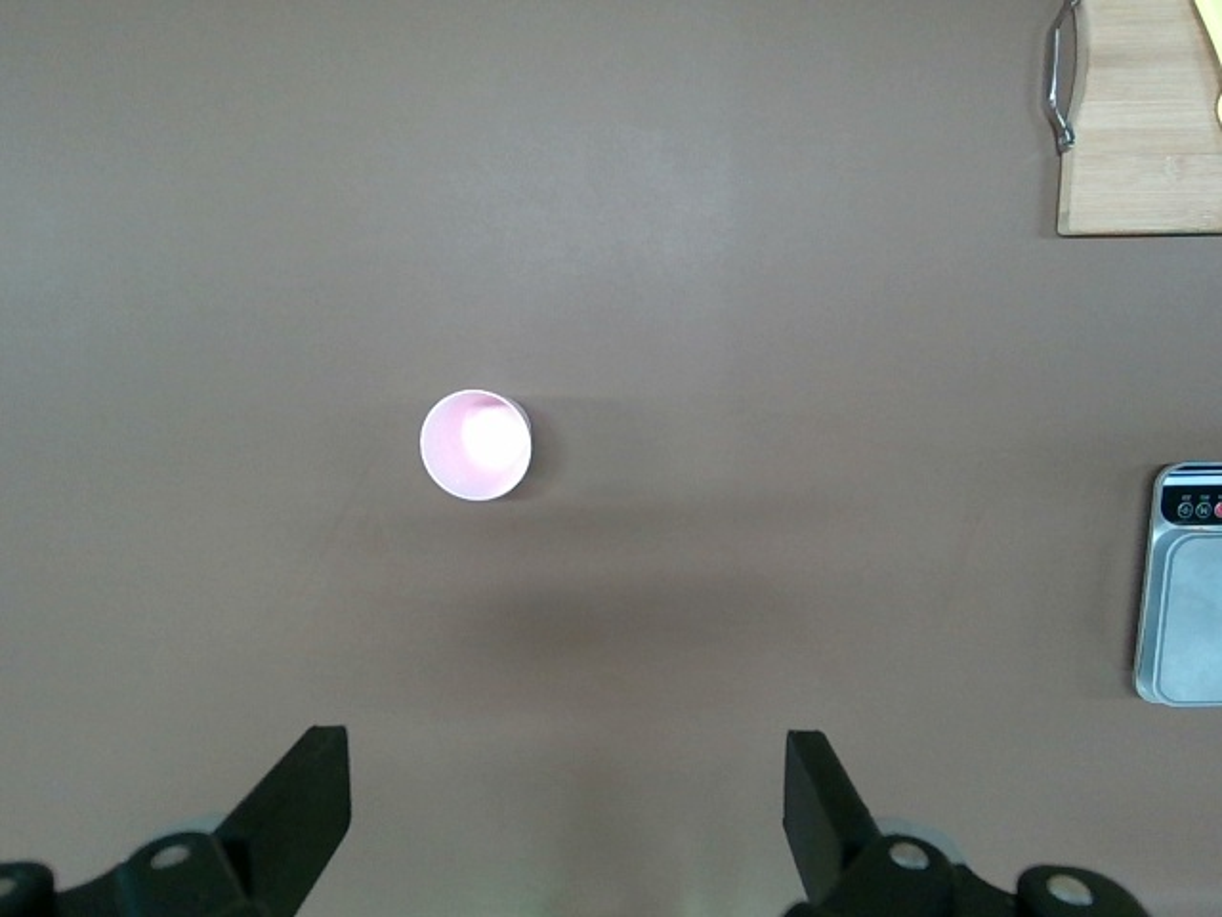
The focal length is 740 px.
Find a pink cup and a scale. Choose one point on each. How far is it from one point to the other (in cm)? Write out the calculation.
Pink cup: pixel (478, 430), depth ~ 57.5 cm
Scale: pixel (1180, 593), depth ~ 57.8 cm
Difference across the image ~ 56.7 cm
Depth difference = 57.8 - 57.5 = 0.3 cm
Distance = sqrt(difference across the image**2 + depth difference**2) = sqrt(56.7**2 + 0.3**2) = 56.7 cm
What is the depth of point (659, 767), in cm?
63.9
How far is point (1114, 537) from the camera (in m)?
0.604
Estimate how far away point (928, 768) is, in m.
0.640
